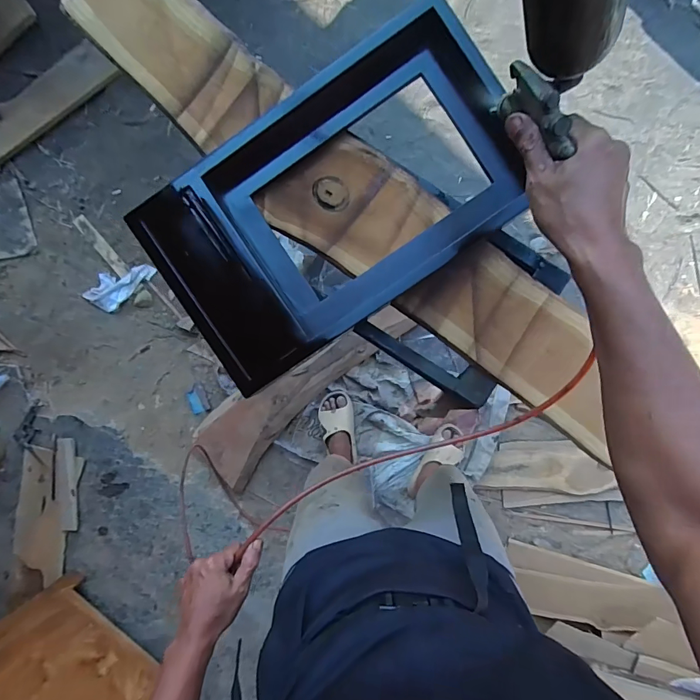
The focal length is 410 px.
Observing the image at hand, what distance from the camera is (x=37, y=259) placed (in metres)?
1.340

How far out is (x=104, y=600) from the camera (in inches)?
47.94

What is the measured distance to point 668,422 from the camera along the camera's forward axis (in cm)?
31.0

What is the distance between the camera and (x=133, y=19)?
2.040 ft

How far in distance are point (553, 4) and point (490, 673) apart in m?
0.502

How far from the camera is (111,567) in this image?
4.020 ft

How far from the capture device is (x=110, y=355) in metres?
1.335

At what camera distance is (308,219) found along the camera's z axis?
0.611 m

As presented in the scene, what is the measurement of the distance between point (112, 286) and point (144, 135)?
1.772 ft

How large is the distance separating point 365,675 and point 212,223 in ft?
1.745

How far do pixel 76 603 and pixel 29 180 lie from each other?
128.2 cm

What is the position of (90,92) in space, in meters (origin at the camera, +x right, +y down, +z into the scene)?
(-0.827, -0.819, 1.373)

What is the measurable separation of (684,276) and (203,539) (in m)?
1.704

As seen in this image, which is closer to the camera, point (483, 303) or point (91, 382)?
point (483, 303)

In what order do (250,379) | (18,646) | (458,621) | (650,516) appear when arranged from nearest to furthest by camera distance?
1. (650,516)
2. (458,621)
3. (250,379)
4. (18,646)

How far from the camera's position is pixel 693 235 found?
126.9 cm

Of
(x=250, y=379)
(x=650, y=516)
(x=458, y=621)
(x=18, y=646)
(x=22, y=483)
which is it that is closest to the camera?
(x=650, y=516)

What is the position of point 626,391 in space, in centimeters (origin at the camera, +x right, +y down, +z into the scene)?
(22.8, 3.4, 33.0)

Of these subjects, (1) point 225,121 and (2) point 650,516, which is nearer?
(2) point 650,516

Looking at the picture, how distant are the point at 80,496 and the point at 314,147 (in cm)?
123.7

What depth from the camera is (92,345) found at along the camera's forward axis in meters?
1.331

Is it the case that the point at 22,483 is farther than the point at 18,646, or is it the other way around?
the point at 22,483

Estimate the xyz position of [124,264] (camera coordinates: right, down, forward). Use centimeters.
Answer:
(-75.1, -28.3, 140.8)
